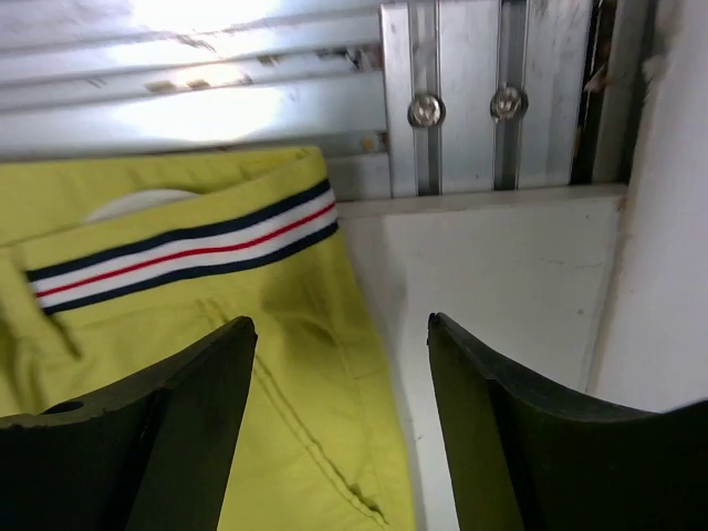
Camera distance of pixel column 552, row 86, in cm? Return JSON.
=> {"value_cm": 15.9}
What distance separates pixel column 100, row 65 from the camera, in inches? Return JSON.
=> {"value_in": 6.2}
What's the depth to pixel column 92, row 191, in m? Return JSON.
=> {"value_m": 0.163}
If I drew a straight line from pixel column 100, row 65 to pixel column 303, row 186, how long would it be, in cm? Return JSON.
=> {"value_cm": 8.7}
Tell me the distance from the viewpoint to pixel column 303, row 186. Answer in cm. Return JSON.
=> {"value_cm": 15.6}
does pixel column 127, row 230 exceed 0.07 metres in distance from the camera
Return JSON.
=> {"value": true}
